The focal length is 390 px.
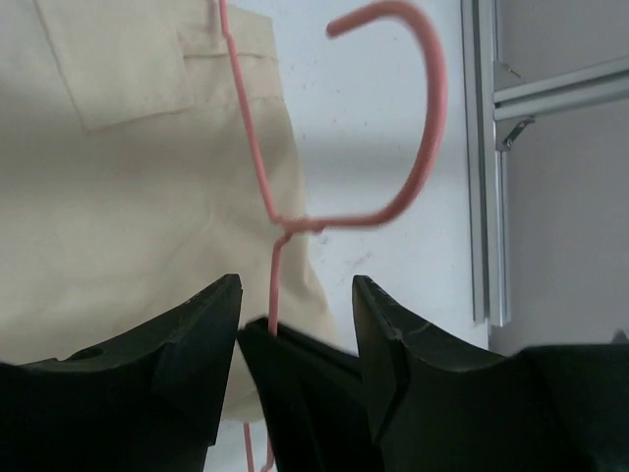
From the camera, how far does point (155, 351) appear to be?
7.5cm

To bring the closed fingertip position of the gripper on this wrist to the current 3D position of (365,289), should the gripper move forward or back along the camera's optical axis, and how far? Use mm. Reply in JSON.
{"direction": "back", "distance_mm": 24}

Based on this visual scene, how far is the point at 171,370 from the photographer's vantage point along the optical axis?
0.252ft

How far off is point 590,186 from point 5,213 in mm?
673

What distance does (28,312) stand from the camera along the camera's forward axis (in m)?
0.19

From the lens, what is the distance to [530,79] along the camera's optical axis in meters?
0.60

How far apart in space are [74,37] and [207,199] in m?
0.11

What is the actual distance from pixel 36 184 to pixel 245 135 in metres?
0.12

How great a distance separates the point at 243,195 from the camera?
10.36 inches

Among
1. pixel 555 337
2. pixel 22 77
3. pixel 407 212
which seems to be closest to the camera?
pixel 22 77

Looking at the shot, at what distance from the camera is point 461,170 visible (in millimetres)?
535

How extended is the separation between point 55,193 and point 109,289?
0.06 meters

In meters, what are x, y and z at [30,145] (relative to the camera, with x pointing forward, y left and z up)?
(0.191, 0.144, 0.048)

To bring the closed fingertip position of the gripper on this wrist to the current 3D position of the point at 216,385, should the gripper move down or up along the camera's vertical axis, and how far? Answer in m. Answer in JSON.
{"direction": "down", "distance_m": 0.026}

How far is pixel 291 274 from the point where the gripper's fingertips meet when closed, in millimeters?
109

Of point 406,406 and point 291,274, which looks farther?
point 291,274

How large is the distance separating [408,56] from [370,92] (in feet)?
0.30

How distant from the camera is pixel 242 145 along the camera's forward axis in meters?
0.26

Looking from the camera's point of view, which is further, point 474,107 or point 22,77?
point 474,107

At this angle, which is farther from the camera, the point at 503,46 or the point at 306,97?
the point at 503,46

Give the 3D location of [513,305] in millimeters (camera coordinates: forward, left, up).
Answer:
(652, -335, -109)

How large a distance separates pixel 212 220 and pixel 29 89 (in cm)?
11.9

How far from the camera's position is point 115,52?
21.1 centimetres

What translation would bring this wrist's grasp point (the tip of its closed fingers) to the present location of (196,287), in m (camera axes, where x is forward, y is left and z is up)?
(0.099, 0.073, -0.014)

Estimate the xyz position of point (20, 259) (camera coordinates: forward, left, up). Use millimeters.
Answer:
(193, 151, -9)

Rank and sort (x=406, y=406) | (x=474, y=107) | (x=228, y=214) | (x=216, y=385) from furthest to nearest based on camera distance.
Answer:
(x=474, y=107) > (x=228, y=214) > (x=216, y=385) > (x=406, y=406)

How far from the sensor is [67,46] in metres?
0.20
